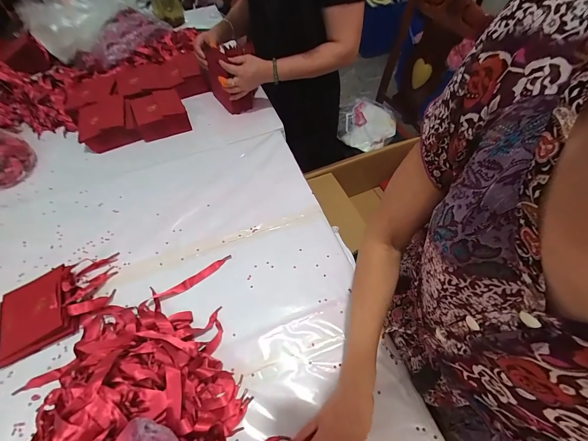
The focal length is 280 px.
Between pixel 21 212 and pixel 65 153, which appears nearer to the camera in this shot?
pixel 21 212

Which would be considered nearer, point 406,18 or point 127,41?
point 127,41

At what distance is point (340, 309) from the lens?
555 millimetres

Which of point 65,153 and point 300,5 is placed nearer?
point 300,5

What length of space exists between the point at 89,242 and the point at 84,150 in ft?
1.120

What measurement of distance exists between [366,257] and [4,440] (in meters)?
0.655

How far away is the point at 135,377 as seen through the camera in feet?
1.385

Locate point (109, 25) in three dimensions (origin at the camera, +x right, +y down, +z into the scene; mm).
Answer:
(-672, -709, 1029)

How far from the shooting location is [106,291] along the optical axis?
592 millimetres

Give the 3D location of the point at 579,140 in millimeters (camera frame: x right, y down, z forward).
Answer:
(167, -47, 166)

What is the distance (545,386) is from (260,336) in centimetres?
43.0

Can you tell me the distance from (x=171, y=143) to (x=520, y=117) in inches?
33.65

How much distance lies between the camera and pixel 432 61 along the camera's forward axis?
45.86 inches

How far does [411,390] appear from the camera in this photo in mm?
475

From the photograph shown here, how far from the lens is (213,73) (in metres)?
0.862

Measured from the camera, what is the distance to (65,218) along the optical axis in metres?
0.704

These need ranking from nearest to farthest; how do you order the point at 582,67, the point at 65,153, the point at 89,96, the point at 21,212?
the point at 582,67 → the point at 21,212 → the point at 65,153 → the point at 89,96

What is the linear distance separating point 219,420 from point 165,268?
1.048 feet

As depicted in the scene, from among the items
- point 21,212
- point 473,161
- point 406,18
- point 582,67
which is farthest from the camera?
point 406,18

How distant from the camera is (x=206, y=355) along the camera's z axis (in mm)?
504

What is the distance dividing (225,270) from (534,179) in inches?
21.23

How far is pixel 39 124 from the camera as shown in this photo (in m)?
0.912

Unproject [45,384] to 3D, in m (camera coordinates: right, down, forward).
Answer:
(-0.439, 0.290, 0.501)
